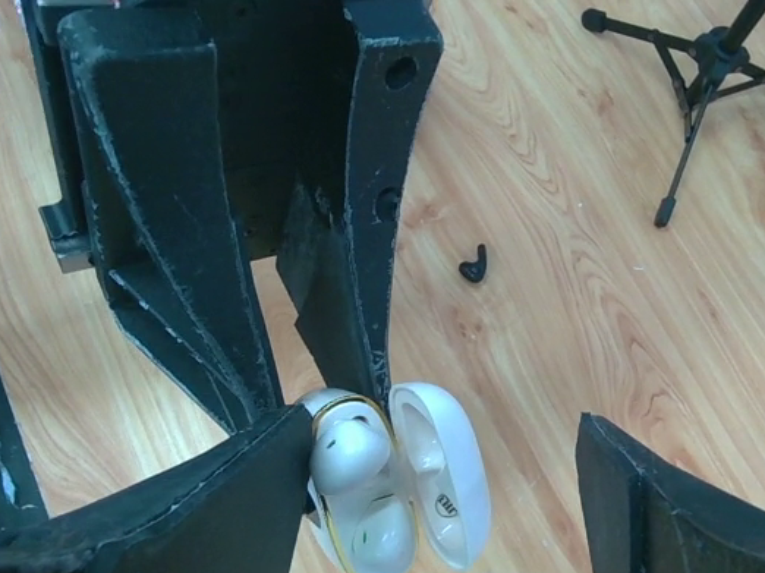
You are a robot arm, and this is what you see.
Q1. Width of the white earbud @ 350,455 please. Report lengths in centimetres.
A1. 1.9

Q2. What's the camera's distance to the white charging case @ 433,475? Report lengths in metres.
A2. 0.161

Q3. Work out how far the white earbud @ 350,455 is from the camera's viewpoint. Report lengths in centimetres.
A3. 14.8

